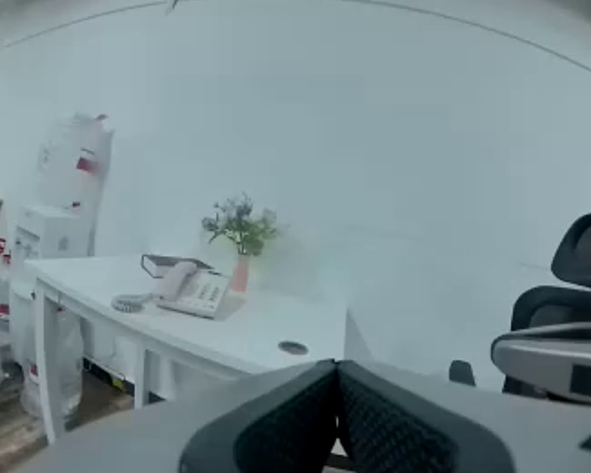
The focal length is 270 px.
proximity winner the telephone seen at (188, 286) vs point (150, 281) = the telephone seen at (188, 286)
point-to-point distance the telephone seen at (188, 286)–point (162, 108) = 98.0 cm
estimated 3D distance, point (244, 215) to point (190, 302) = 34.9 cm
